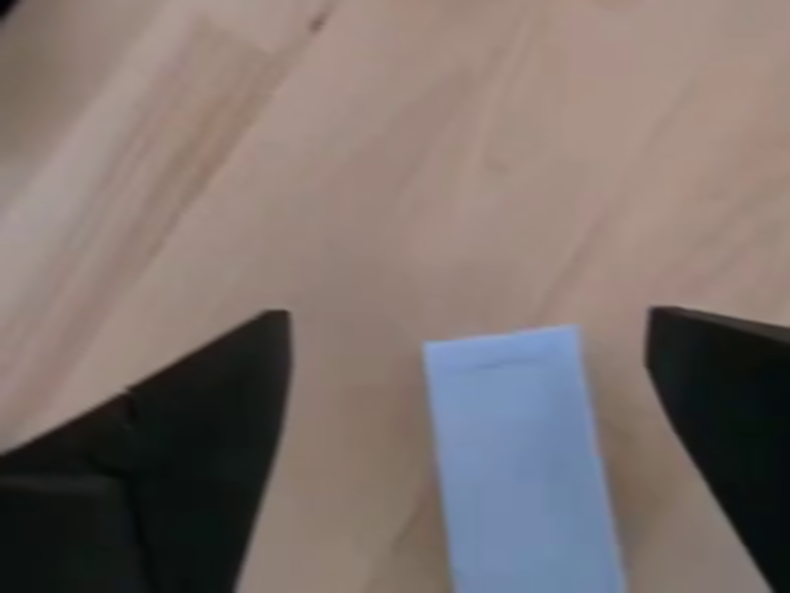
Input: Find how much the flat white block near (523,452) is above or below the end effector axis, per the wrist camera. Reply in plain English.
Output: I'd say 0.038 m down.
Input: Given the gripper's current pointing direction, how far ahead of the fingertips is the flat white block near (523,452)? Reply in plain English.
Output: Close to 0.018 m.
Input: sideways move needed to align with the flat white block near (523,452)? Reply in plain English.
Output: Around 0.012 m to the right.
